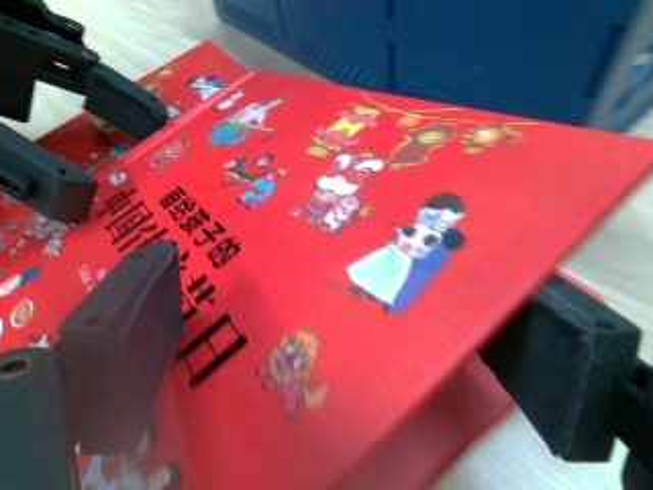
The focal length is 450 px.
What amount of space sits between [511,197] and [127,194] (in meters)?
0.14

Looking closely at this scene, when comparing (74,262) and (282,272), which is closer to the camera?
(282,272)

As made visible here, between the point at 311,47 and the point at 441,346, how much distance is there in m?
0.21

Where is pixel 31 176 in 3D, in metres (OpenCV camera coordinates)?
(-0.101, -0.024, 0.143)

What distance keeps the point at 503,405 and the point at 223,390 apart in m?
0.10

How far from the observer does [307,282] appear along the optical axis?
0.09m

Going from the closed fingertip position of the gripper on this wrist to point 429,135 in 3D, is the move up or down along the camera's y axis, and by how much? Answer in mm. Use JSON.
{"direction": "up", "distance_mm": 32}

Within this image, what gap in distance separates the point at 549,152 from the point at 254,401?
7.3 centimetres

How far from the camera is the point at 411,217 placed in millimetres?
90

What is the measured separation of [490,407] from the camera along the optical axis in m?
0.14

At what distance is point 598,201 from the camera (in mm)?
80

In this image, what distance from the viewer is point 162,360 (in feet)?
0.25

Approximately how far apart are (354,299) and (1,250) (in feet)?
0.55

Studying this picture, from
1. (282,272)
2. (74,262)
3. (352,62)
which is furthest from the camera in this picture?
(352,62)

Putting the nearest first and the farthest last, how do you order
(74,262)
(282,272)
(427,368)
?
(427,368)
(282,272)
(74,262)

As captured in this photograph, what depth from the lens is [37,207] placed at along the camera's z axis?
0.490 feet

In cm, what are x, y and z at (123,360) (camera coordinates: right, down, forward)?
(-2.9, 1.6, 6.1)

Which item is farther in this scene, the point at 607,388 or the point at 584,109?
the point at 584,109

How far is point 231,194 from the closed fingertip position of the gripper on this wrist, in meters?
0.04

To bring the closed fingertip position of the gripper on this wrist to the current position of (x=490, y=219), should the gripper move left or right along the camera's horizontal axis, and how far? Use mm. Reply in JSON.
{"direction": "right", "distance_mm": 32}

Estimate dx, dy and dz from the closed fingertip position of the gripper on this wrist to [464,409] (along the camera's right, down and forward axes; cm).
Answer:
(4.4, 4.5, 2.9)

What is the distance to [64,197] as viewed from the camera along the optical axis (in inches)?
5.75

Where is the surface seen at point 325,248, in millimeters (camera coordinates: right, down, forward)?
(0, 1, 92)

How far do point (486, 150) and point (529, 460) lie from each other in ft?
0.33

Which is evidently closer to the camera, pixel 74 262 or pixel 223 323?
pixel 223 323

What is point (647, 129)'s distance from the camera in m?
0.20

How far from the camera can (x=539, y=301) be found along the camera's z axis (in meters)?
0.07
